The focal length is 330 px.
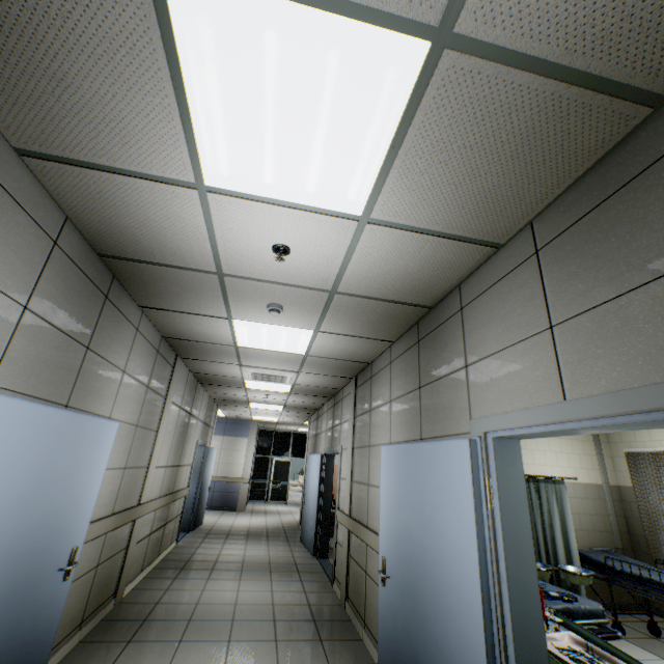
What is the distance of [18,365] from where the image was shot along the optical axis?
81.5 inches

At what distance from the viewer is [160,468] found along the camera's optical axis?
5336 millimetres

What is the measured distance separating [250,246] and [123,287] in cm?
168

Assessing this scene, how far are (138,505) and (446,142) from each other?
17.4 ft

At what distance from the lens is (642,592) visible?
13.3 ft

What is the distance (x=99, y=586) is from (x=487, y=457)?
4381 mm

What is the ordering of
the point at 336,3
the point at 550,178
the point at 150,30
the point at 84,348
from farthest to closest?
the point at 84,348, the point at 550,178, the point at 150,30, the point at 336,3

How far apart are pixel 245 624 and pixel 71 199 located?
474 centimetres

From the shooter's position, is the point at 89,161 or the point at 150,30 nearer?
the point at 150,30

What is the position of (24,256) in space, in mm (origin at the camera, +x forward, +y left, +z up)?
(2000, 1853, 453)

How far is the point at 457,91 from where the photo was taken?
138 cm

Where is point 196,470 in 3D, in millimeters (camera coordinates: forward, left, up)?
(8820, 3597, -3680)

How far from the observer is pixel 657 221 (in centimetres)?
134

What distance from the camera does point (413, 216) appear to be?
2.06 meters

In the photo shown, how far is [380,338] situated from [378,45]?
3.06 m

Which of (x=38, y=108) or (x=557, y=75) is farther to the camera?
(x=38, y=108)

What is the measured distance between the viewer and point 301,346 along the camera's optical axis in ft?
14.8

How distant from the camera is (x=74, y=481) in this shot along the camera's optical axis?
2533mm

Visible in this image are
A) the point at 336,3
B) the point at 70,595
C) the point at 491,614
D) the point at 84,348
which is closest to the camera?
the point at 336,3

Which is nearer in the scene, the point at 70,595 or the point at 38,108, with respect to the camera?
the point at 38,108

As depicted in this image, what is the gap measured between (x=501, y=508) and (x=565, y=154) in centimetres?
196

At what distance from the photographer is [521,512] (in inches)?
79.0

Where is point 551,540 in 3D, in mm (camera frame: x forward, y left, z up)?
(4836, -3196, -3030)
